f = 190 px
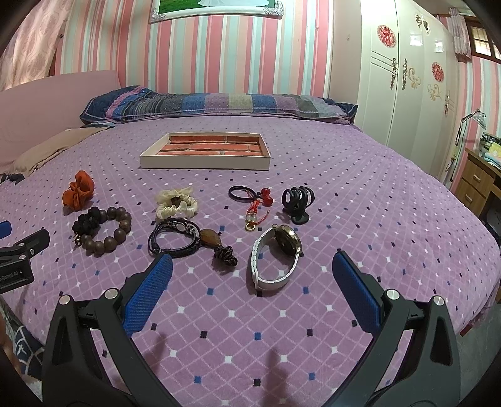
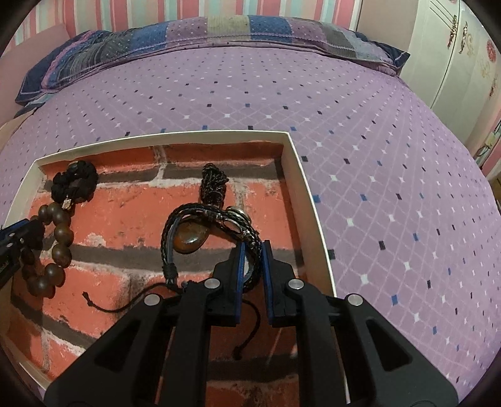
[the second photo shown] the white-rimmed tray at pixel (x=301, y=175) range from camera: 0.137 metres
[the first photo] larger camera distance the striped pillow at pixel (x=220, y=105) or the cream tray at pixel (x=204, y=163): The striped pillow
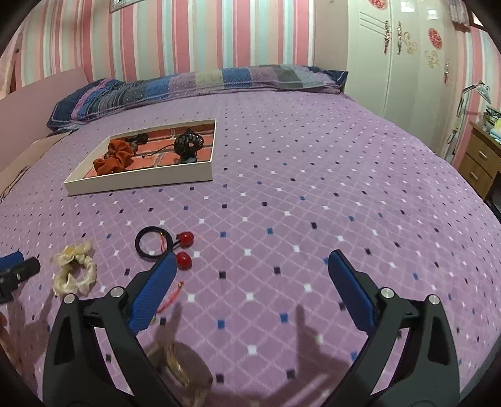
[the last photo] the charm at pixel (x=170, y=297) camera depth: 0.151 metres
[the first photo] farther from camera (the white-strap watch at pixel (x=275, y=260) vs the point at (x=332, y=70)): The point at (x=332, y=70)
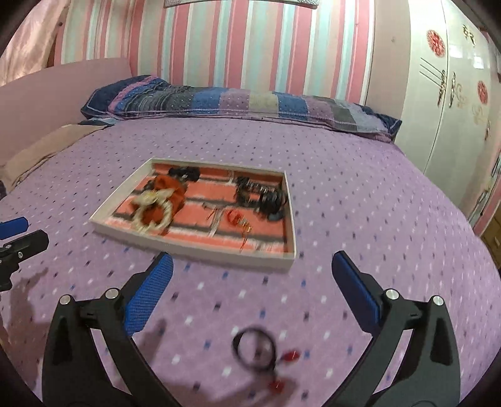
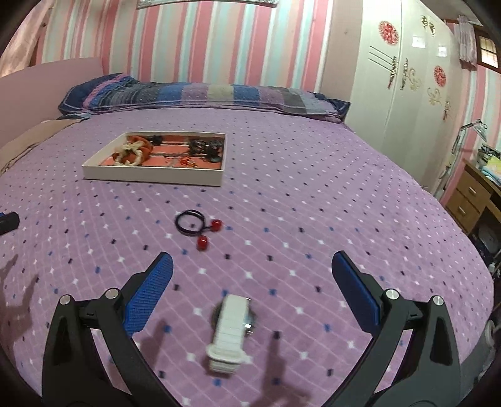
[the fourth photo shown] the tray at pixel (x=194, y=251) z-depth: 0.239 metres
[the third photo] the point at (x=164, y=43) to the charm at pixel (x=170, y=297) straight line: 1.890 metres
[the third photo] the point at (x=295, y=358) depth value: 0.108 metres
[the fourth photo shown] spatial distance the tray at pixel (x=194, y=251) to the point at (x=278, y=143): 0.559 metres
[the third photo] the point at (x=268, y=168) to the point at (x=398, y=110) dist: 1.563 metres
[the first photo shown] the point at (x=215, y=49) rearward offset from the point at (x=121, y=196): 1.114 metres
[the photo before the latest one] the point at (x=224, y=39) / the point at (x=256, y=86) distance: 0.525 metres
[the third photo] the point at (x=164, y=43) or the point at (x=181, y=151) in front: The point at (x=181, y=151)
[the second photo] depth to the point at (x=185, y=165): 0.174 metres
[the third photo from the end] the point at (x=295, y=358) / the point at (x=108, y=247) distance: 0.235 metres
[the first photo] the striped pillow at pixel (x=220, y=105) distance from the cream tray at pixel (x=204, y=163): 0.920 metres
